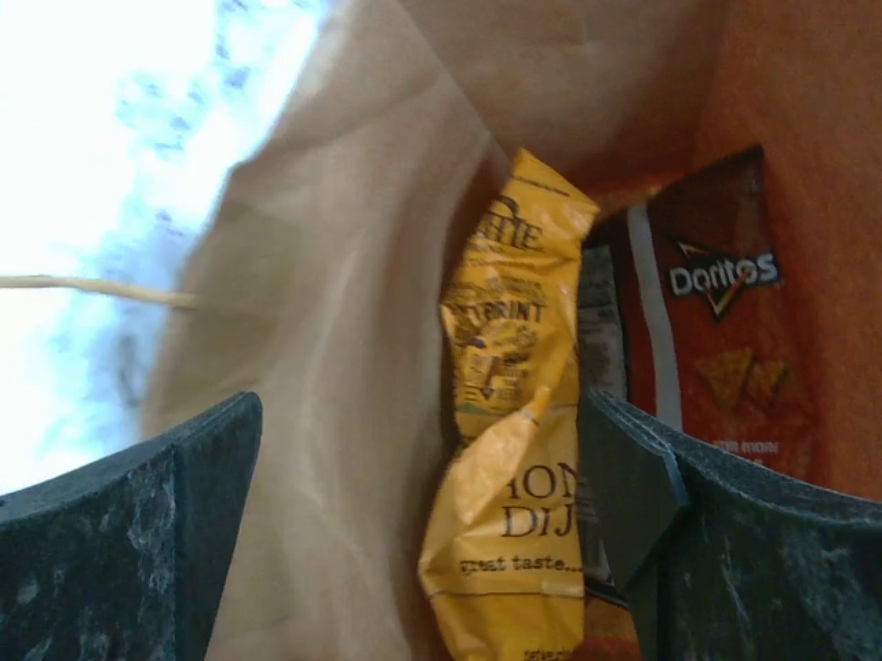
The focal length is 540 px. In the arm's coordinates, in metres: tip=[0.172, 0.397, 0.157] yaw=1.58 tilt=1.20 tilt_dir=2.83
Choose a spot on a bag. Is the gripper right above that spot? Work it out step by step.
Bag: pixel (328, 254)
Spot straight below the gripper: (246, 419)
Offset right in the image ≈ 0.032 m
Offset up in the image ≈ 0.083 m
Image right, in the arm's axes = (cos(yaw), sin(yaw)) = (cos(1.58), sin(1.58)) = (-0.009, 1.000)
Image up, in the arm's axes = (-sin(yaw), cos(yaw)) = (-1.000, -0.009)
Move = offset right × image right + offset up × image up = 0.032 × (-0.009, 1.000) + 0.083 × (-1.000, -0.009) = (-0.083, 0.031) m
Goal = tip + move = (0.172, 0.397) + (-0.083, 0.031) = (0.089, 0.428) m
Length of the move = √((-0.083)² + 0.031²) = 0.089 m
Lined up (within 0.02 m)? 0.089 ≥ 0.02, so no
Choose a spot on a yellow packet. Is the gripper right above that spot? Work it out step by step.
Yellow packet: pixel (500, 561)
Spot straight below the gripper: (246, 419)
Offset right in the image ≈ 0.104 m
Offset up in the image ≈ -0.067 m
Image right, in the arm's axes = (cos(yaw), sin(yaw)) = (cos(1.58), sin(1.58)) = (-0.009, 1.000)
Image up, in the arm's axes = (-sin(yaw), cos(yaw)) = (-1.000, -0.009)
Move = offset right × image right + offset up × image up = 0.104 × (-0.009, 1.000) + (-0.067) × (-1.000, -0.009) = (0.066, 0.105) m
Goal = tip + move = (0.172, 0.397) + (0.066, 0.105) = (0.238, 0.502) m
Length of the move = √(0.066² + 0.105²) = 0.124 m
Lined up (within 0.02 m)? 0.124 ≥ 0.02, so no
